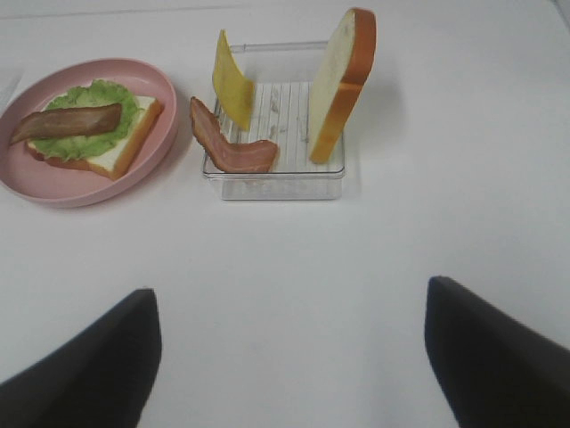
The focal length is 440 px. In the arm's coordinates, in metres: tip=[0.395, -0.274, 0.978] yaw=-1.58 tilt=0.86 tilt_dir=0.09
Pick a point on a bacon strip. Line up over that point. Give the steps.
Bacon strip: at (82, 120)
Where the gripper would land: (314, 391)
Gap right in the picture ≈ -0.243 m
Gap up in the picture ≈ 0.274 m
Picture right, in the arm's axes = (cos(yaw), sin(yaw)) = (cos(-1.58), sin(-1.58)) = (-0.009, -1.000)
Picture up, in the arm's axes = (-sin(yaw), cos(yaw)) = (1.000, -0.009)
Move = gap right * picture right + gap up * picture up = -0.243 * (-0.009, -1.000) + 0.274 * (1.000, -0.009) = (0.276, 0.241) m
Goal = tip + move = (0.395, -0.274) + (0.276, 0.241) = (0.671, -0.033) m
Length of the move = sqrt(0.276^2 + 0.241^2) = 0.366 m
Lined up already (within 0.02 m)? 0.366 >= 0.02, so no
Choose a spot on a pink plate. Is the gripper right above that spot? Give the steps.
Pink plate: at (46, 185)
Where the gripper would land: (314, 391)
Gap right in the picture ≈ -0.274 m
Gap up in the picture ≈ 0.204 m
Picture right, in the arm's axes = (cos(yaw), sin(yaw)) = (cos(-1.58), sin(-1.58)) = (-0.009, -1.000)
Picture up, in the arm's axes = (-sin(yaw), cos(yaw)) = (1.000, -0.009)
Move = gap right * picture right + gap up * picture up = -0.274 * (-0.009, -1.000) + 0.204 * (1.000, -0.009) = (0.206, 0.272) m
Goal = tip + move = (0.395, -0.274) + (0.206, 0.272) = (0.601, -0.002) m
Length of the move = sqrt(0.206^2 + 0.272^2) = 0.341 m
Lined up (within 0.02 m)? 0.341 >= 0.02, so no
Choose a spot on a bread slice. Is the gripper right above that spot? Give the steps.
Bread slice: at (345, 67)
Where the gripper would land: (314, 391)
Gap right in the picture ≈ 0.036 m
Gap up in the picture ≈ 0.243 m
Picture right, in the arm's axes = (cos(yaw), sin(yaw)) = (cos(-1.58), sin(-1.58)) = (-0.009, -1.000)
Picture up, in the arm's axes = (-sin(yaw), cos(yaw)) = (1.000, -0.009)
Move = gap right * picture right + gap up * picture up = 0.036 * (-0.009, -1.000) + 0.243 * (1.000, -0.009) = (0.243, -0.038) m
Goal = tip + move = (0.395, -0.274) + (0.243, -0.038) = (0.638, -0.312) m
Length of the move = sqrt(0.243^2 + (-0.038)^2) = 0.246 m
Lined up (within 0.02 m)? 0.246 >= 0.02, so no
